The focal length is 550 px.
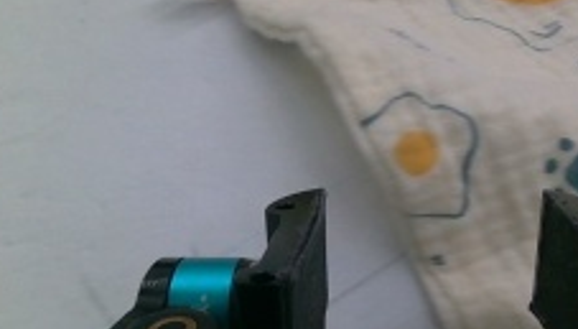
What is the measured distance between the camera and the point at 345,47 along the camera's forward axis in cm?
13.6

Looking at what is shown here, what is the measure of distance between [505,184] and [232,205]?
0.213 ft

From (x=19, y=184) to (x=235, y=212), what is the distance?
0.179 feet

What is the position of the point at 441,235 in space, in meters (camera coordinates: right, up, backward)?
(0.030, -0.014, -0.105)

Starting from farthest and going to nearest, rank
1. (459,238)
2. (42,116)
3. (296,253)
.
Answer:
(42,116) > (459,238) > (296,253)

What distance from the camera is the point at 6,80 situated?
0.173 meters

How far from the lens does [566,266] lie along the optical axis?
0.263ft

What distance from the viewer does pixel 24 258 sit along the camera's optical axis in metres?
0.134

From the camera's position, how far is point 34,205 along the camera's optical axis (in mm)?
144

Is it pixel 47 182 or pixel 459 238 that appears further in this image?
pixel 47 182

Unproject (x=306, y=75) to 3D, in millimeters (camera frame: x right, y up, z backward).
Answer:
(6, 26, -165)

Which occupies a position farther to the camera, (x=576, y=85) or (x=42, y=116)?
(x=42, y=116)

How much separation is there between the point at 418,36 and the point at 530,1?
1.80 inches

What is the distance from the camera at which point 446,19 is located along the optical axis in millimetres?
171

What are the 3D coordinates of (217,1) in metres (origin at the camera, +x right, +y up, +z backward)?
(-0.022, 0.053, -0.190)

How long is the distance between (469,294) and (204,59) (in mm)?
108

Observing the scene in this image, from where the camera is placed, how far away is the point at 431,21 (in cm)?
16.9

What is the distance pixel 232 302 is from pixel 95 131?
0.097 meters

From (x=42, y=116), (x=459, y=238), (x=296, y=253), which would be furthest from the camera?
(x=42, y=116)

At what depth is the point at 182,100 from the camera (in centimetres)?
16.3

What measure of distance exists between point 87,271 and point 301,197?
0.197 feet

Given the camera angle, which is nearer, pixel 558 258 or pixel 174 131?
pixel 558 258

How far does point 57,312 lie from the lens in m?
0.125
